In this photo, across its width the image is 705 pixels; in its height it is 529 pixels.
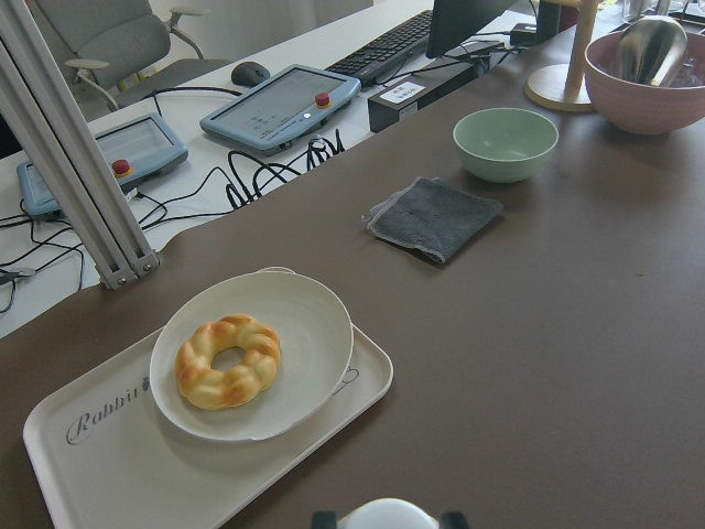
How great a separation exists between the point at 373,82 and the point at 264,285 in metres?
0.74

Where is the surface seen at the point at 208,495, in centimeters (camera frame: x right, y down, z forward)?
(-12.1, 19.1, 42.9)

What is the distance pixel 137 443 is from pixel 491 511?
12.41 inches

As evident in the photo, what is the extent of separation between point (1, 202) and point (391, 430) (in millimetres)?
926

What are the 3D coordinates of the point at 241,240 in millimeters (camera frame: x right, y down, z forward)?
(-143, -34, 660)

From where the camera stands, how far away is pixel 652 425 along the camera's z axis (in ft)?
1.42

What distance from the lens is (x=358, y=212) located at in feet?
2.22

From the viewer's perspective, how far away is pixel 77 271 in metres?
0.81

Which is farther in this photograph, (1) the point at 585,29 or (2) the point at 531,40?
(2) the point at 531,40

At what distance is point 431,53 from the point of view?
90.4cm

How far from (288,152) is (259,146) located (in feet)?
0.18

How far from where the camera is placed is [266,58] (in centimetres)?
132.7

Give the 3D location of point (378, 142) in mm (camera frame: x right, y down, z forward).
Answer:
(39, -193, 794)

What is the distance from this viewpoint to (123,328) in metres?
0.57

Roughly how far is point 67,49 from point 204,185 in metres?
1.47

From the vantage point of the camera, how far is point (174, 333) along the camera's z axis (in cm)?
53.0

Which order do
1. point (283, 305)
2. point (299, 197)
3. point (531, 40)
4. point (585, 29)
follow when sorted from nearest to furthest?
point (283, 305)
point (299, 197)
point (585, 29)
point (531, 40)

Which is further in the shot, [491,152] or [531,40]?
[531,40]

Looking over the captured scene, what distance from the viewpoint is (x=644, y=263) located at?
1.839 ft

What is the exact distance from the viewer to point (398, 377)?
0.49 metres

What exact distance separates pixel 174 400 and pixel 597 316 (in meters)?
0.42

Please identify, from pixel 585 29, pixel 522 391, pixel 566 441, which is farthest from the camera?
pixel 585 29

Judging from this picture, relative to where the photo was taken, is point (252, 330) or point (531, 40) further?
point (531, 40)
